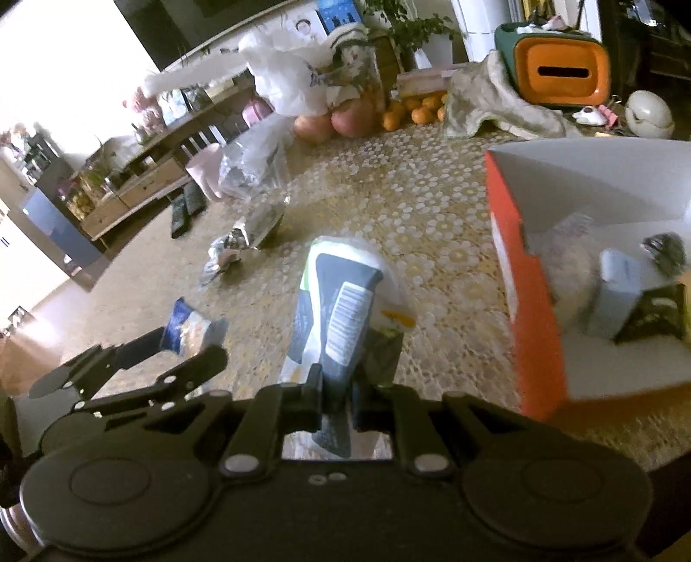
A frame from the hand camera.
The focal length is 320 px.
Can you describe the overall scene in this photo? A black gripper is held over a table with a floral-patterned covering, with a packet between its jaws. An open box with a few items inside stands on the right, and fruit, plastic bags and a folded cloth sit toward the far side. Behind the table are a wooden cabinet, a dark screen and a leafy plant.
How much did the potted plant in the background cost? The photo can't tell us that.
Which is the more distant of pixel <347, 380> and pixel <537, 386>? pixel <537, 386>
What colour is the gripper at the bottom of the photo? Black
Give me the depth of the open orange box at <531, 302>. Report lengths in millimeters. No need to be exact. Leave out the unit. 172
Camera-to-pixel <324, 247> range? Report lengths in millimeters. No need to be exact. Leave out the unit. 136
